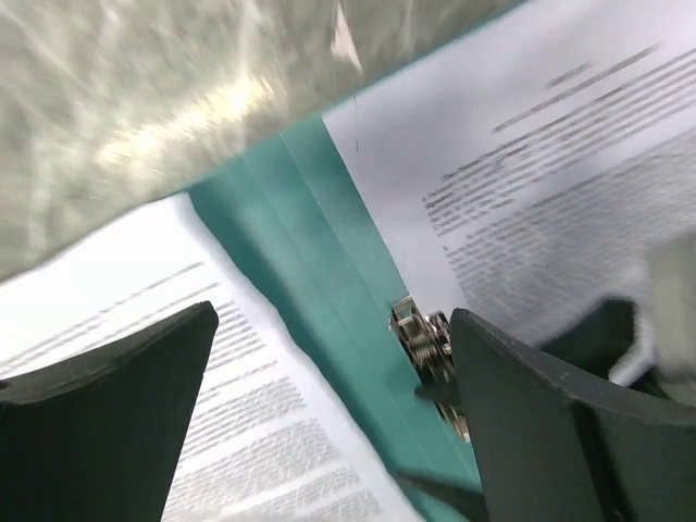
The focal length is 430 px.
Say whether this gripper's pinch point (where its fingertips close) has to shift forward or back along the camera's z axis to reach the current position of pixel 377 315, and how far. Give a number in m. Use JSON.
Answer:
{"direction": "forward", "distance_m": 0.080}

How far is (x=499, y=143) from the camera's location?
0.197 m

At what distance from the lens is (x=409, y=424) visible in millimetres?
260

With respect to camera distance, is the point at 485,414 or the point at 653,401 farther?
the point at 485,414

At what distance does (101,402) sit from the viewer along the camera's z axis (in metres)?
0.083

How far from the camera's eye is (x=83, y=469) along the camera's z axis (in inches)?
3.05

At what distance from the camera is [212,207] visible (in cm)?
20.2

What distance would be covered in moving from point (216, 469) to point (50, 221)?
0.566 feet

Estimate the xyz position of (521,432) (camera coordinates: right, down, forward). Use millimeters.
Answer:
(36, 35, 88)

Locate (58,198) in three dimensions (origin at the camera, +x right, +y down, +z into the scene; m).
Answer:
(-0.134, -0.030, 0.196)

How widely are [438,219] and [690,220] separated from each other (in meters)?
0.136

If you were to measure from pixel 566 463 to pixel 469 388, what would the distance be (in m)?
0.055

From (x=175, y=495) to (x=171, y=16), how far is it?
272mm

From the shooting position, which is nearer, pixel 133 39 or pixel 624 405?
pixel 624 405

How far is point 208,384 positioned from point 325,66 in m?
0.177

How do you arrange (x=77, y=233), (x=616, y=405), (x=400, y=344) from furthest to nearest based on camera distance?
(x=400, y=344)
(x=77, y=233)
(x=616, y=405)

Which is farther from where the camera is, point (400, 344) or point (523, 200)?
point (400, 344)

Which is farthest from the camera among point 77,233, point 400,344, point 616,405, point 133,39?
point 400,344

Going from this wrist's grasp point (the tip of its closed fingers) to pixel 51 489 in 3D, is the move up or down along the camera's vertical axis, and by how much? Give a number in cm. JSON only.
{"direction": "down", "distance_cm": 2.0}

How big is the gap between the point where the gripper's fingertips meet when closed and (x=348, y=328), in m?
0.084

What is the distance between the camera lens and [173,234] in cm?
20.5

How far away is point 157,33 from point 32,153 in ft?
0.258

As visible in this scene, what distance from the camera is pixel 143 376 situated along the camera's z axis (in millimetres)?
99

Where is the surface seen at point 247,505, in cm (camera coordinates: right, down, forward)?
(-6.5, 15.9, 27.8)

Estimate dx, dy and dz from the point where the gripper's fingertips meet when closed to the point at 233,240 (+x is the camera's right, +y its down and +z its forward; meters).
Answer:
(-0.050, -0.029, 0.059)

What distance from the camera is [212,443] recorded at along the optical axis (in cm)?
25.6

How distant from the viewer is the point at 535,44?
18.3 cm
